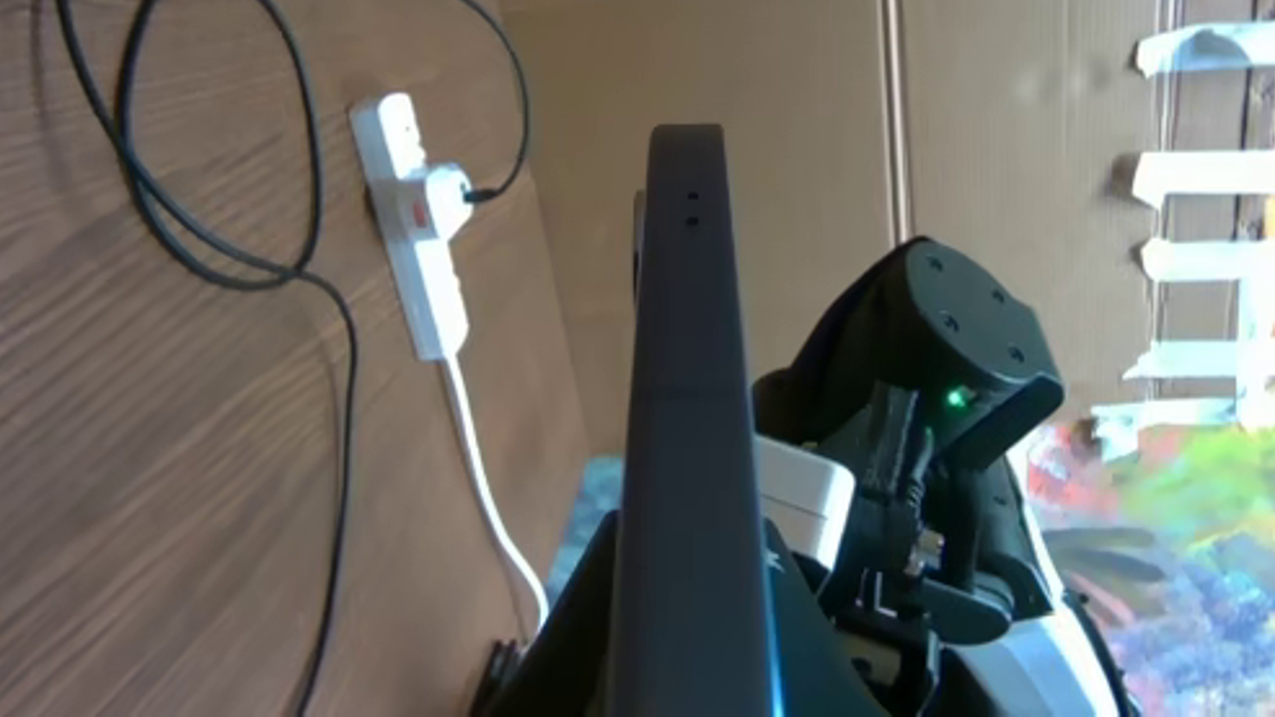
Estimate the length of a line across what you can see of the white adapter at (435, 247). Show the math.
Real size ≈ 20.7 cm
Edge pixels: (393, 93), (462, 345)
Size in the image = √((462 - 393)² + (345 - 93)²) = 261 px
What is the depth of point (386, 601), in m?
0.572
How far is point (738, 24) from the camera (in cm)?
94.2
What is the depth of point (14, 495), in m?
0.314
